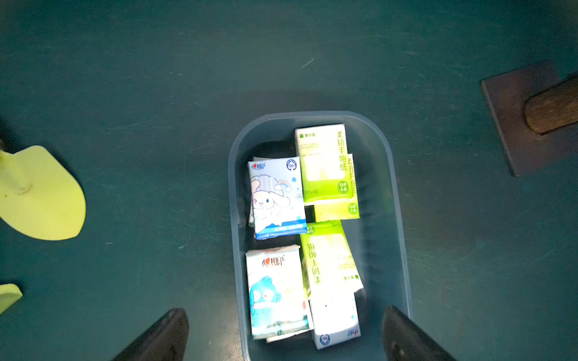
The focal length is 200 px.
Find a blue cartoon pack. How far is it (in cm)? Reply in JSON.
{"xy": [278, 206], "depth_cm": 20.5}
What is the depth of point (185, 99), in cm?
24.8
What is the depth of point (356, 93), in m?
0.28
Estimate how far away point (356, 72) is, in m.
0.28
